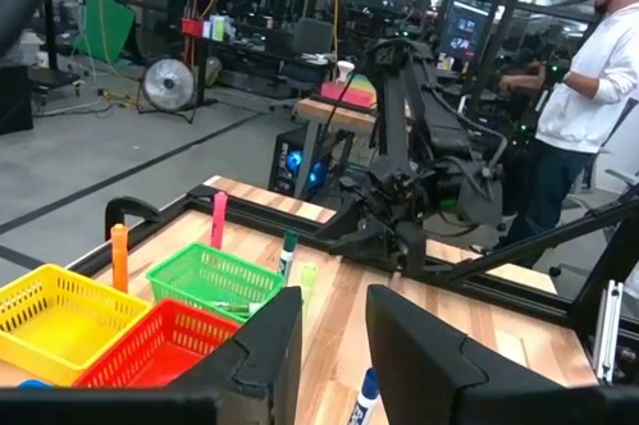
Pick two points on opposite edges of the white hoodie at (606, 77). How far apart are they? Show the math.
Physical size ≈ 26.5 cm
Edges: (573, 59), (631, 91)
Size in pixels = √((631 − 573)² + (91 − 59)²) = 66 px
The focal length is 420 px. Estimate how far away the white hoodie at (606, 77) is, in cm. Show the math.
Distance from the camera = focal length × physical size ÷ size in pixels = 420 × 26.5 ÷ 66 = 168.6 cm
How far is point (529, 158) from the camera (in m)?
2.08
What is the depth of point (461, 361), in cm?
6.6
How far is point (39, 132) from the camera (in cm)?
323.5
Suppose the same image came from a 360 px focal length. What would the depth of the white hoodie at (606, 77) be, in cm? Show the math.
Distance from the camera = focal length × physical size ÷ size in pixels = 360 × 26.5 ÷ 66 = 144.5 cm
